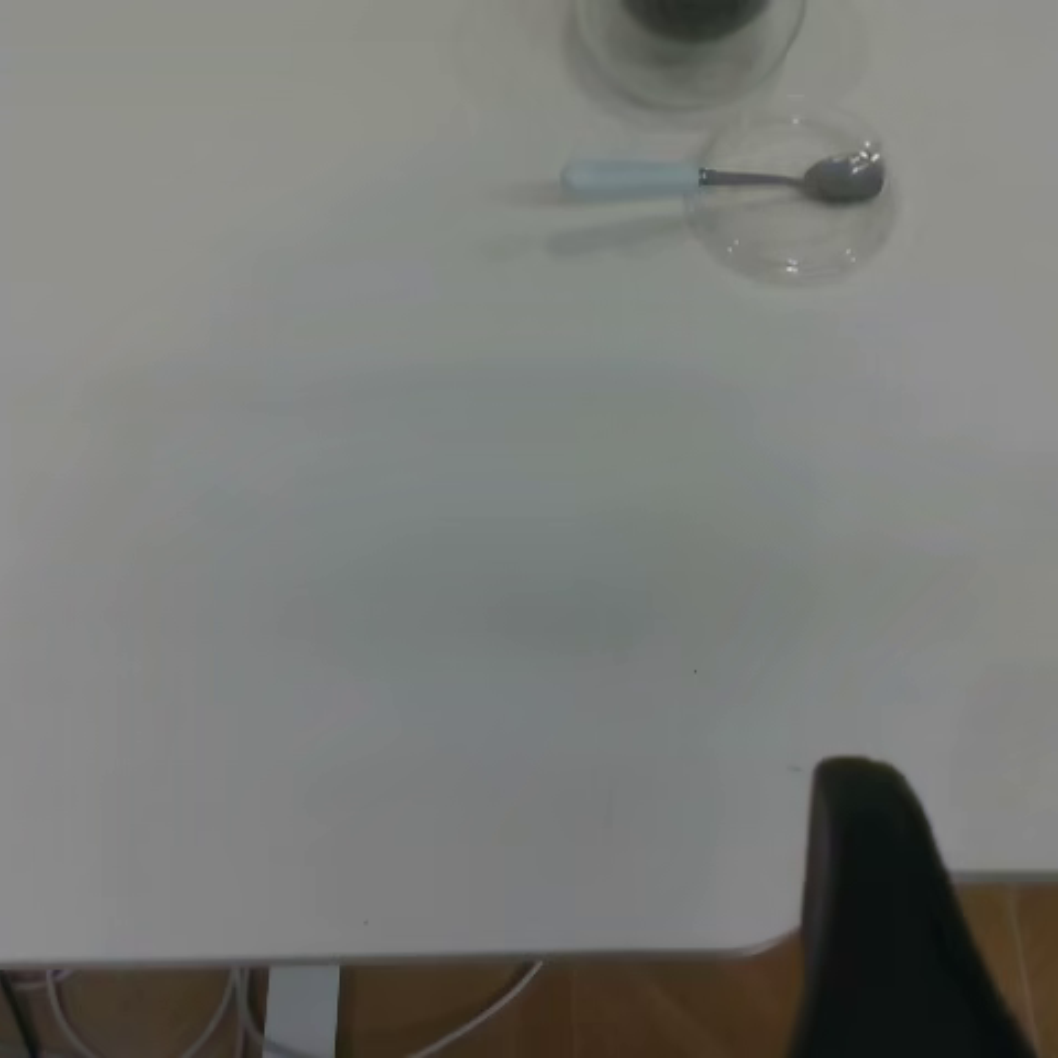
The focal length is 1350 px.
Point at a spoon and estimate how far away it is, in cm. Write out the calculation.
Location: (843, 177)
Edges: (568, 191), (885, 172)
Size in the image = √((885 − 568)² + (191 − 172)²) = 318 px
Actual size ≈ 13.6 cm
Distance = focal length × actual size ÷ size in the image = 1350 × 13.6 ÷ 318 = 57.7 cm
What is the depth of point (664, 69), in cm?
59.5
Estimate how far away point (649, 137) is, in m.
0.59
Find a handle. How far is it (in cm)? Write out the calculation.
Location: (583, 177)
Edges: (563, 180), (699, 180)
Size in the image = 699 − 563 = 136 px
Actual size ≈ 5.8 cm
Distance = focal length × actual size ÷ size in the image = 1350 × 5.8 ÷ 136 = 57.6 cm
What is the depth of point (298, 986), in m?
1.37
